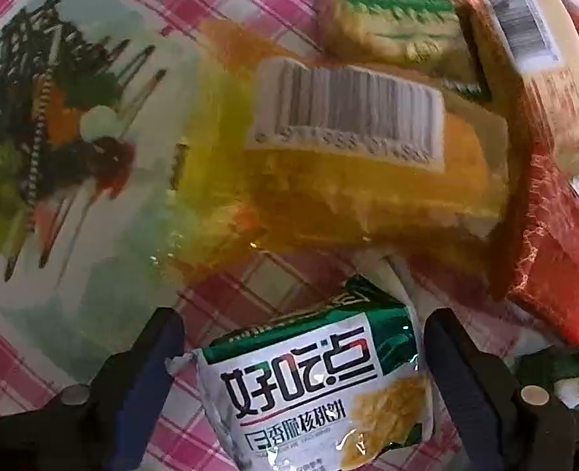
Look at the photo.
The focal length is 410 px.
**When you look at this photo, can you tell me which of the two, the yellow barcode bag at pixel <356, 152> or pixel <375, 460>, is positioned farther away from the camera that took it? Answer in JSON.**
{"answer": "pixel <375, 460>"}

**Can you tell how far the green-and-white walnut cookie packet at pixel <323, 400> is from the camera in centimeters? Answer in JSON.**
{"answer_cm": 10.1}

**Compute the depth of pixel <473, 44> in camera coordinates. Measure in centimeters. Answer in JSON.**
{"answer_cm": 13.7}

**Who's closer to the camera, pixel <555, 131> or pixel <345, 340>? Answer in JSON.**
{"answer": "pixel <345, 340>"}

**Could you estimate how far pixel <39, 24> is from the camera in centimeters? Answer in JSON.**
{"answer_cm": 11.7}

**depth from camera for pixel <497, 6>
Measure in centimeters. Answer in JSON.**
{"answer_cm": 12.3}

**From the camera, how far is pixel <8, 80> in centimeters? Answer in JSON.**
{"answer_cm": 11.5}

